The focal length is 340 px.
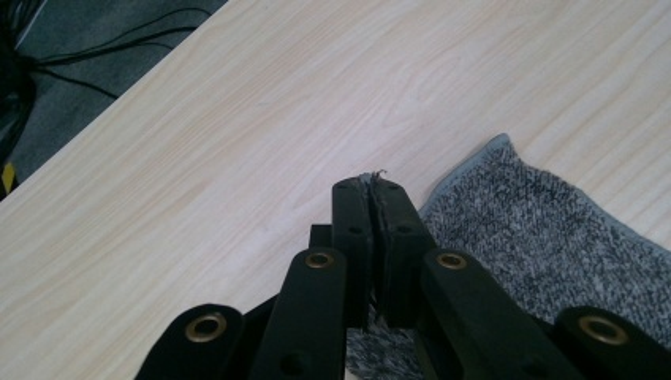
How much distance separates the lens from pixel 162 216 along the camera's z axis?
227 millimetres

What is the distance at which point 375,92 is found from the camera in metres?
0.22

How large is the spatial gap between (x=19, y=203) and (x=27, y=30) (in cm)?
172.5

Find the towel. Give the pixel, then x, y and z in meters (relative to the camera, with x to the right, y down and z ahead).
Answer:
(546, 230), at (0.105, 0.020, 0.168)

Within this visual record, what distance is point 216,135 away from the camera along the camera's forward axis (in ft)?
0.78

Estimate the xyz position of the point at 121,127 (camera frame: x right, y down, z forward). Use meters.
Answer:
(-0.162, -0.047, 0.259)

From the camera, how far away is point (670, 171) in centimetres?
16.7

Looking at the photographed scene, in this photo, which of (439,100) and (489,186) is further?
(439,100)

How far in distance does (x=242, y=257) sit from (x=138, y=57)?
4.352ft

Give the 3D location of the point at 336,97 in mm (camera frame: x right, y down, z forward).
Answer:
(2, -60, 223)

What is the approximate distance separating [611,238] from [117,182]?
0.982 feet

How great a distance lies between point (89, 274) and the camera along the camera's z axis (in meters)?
0.23

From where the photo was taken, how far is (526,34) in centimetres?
20.5

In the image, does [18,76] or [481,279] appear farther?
[18,76]

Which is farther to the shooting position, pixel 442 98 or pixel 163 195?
pixel 163 195

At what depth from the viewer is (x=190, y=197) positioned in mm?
226

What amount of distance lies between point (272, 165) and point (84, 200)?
5.75 inches

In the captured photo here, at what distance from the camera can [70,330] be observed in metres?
0.22
